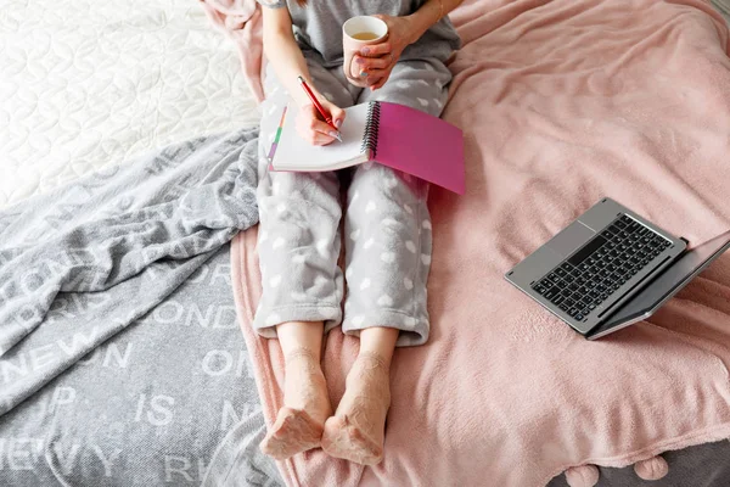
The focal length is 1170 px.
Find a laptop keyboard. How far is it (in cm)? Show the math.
Location: (601, 267)
Edge pixels: (550, 301), (653, 231)
Size in the image = sqrt((653 - 550)^2 + (301 - 231)^2) = 125 px
Physical size ≈ 20.9 cm
Depth = focal length * physical size / size in the image = 1170 * 20.9 / 125 = 195.6 cm
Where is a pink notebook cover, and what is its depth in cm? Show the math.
Location: (421, 146)
Edge pixels: (380, 117), (465, 183)
Size in the image = sqrt((465 - 380)^2 + (183 - 117)^2) = 108 px
Physical size ≈ 19.4 cm
Depth = focal length * physical size / size in the image = 1170 * 19.4 / 108 = 210.2 cm
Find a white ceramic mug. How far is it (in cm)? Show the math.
Location: (360, 39)
Edge pixels: (347, 76), (370, 16)
Size in the image = sqrt((370 - 347)^2 + (76 - 16)^2) = 64 px
Physical size ≈ 11.0 cm
Depth = focal length * physical size / size in the image = 1170 * 11.0 / 64 = 201.1 cm
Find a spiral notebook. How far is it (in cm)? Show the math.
Location: (376, 145)
Edge pixels: (274, 140), (461, 147)
Size in the image = sqrt((461 - 274)^2 + (147 - 140)^2) = 187 px
Physical size ≈ 33.4 cm
Depth = focal length * physical size / size in the image = 1170 * 33.4 / 187 = 209.0 cm
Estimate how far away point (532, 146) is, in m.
2.20
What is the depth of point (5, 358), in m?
1.92
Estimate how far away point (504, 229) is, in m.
2.04
